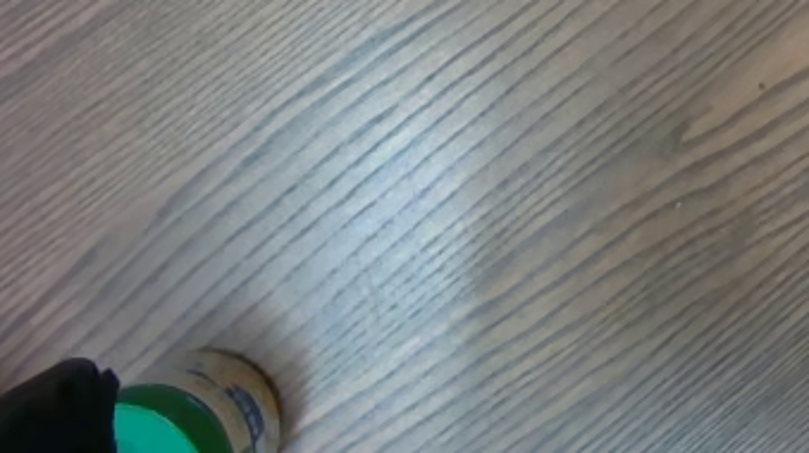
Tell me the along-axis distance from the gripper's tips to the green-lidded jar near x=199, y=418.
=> 0.133 m
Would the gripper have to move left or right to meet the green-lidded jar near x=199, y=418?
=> left
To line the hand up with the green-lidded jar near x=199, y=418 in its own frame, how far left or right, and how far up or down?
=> left 0.116 m; down 0.139 m
